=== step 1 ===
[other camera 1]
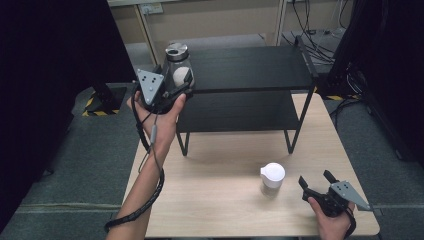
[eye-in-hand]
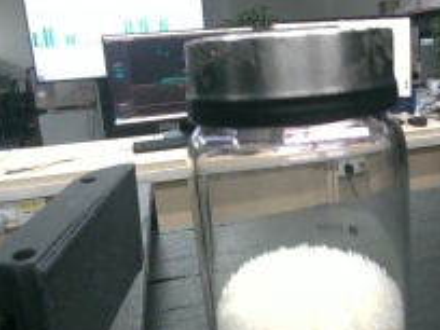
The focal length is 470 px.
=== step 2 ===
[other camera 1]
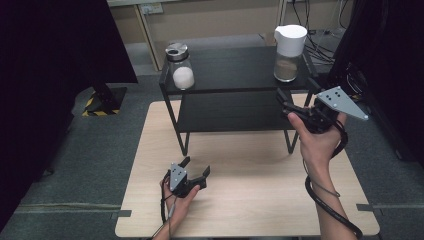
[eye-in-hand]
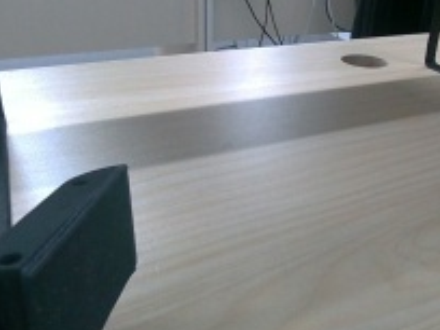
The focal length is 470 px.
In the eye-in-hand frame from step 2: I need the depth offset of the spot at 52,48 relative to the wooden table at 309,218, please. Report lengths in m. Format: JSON {"result_m": 1.15}
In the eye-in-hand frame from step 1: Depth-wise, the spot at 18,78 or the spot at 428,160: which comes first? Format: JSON {"result": "spot at 428,160"}
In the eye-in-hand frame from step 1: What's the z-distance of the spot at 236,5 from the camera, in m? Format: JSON {"result_m": 5.30}
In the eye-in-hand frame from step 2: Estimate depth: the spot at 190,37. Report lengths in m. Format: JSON {"result_m": 1.56}
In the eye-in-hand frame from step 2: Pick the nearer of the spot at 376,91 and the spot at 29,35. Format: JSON {"result": "spot at 376,91"}
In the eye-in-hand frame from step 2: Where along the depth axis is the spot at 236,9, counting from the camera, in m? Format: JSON {"result_m": 1.61}
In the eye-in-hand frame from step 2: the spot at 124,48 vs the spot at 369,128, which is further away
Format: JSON {"result": "spot at 124,48"}
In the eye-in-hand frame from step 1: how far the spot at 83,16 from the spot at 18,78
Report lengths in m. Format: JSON {"result_m": 2.02}
